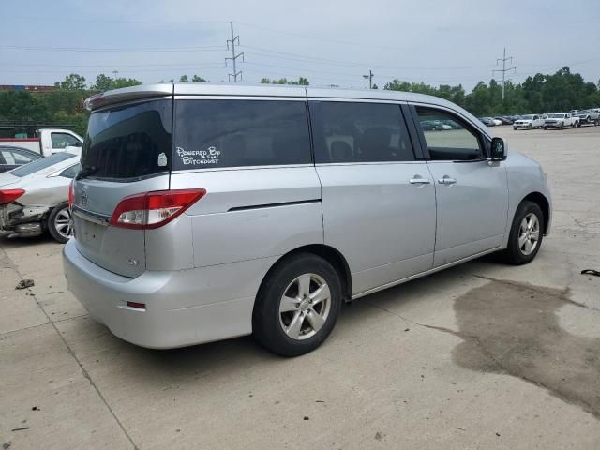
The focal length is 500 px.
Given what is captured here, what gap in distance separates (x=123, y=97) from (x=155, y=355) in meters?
1.85

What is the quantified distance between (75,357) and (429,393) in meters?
2.54

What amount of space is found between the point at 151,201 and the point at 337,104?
5.54ft

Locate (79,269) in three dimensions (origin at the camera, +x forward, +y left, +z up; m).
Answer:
(3.56, 1.56, -0.32)

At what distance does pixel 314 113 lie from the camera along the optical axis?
3695 millimetres

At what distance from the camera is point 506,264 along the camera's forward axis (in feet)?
18.6

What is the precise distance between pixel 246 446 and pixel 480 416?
1.32m

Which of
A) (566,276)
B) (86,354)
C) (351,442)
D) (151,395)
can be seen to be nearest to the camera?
(351,442)

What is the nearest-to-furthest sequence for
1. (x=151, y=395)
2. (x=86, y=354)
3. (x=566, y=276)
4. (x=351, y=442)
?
(x=351, y=442)
(x=151, y=395)
(x=86, y=354)
(x=566, y=276)

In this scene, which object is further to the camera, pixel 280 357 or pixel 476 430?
pixel 280 357

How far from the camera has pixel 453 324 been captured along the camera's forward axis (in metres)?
4.11

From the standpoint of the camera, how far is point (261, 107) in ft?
11.2

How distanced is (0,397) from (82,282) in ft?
2.80

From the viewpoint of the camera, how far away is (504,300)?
461 centimetres

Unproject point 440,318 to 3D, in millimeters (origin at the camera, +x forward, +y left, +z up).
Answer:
(4250, -1184, -788)

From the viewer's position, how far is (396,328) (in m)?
4.07

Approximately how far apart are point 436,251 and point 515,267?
5.34 ft

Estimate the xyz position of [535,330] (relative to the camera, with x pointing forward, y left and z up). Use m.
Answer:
(3.95, -1.85, -0.83)

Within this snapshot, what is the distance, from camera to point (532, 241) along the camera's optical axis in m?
5.71

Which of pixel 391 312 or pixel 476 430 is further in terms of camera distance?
pixel 391 312

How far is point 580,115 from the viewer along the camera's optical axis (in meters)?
54.9

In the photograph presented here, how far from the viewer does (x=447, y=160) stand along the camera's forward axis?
4617 millimetres

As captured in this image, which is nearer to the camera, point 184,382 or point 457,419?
point 457,419
